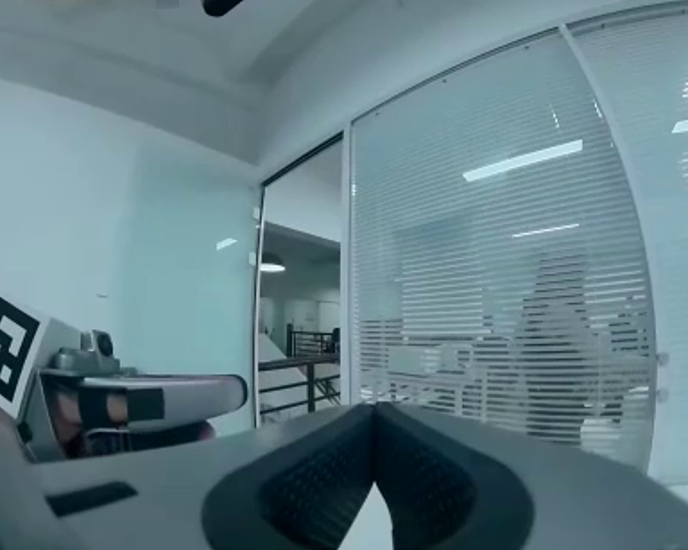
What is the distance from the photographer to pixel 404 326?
100.5 centimetres

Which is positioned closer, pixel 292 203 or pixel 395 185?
pixel 395 185

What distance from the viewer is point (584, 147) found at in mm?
617

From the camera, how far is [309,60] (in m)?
1.836

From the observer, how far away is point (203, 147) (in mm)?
1755

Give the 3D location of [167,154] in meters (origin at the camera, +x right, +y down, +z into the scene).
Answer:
(-1.184, -0.789, 1.574)

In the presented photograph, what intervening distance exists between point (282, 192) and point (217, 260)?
0.764 metres

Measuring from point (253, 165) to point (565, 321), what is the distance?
2182 mm

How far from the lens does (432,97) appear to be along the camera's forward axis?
103.4 cm

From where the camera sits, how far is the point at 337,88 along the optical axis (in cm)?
151.9

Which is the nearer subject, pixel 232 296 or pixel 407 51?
pixel 407 51

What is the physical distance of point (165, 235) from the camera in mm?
1543

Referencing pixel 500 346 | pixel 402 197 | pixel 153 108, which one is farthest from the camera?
pixel 153 108

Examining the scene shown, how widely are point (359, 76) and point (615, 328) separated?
1729 mm

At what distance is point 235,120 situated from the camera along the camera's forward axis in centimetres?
200.5

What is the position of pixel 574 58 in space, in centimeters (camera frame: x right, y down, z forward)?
(82.2, -80.5, 62.5)

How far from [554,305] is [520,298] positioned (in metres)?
0.105

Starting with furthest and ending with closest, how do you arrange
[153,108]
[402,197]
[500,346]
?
[153,108]
[402,197]
[500,346]

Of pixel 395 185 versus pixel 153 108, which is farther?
pixel 153 108

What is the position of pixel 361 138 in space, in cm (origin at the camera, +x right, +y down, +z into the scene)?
(7.9, -70.2, 130.8)

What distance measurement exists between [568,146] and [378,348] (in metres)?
1.009

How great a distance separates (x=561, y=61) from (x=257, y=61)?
2.283 metres

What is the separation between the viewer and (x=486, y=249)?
2.711 feet
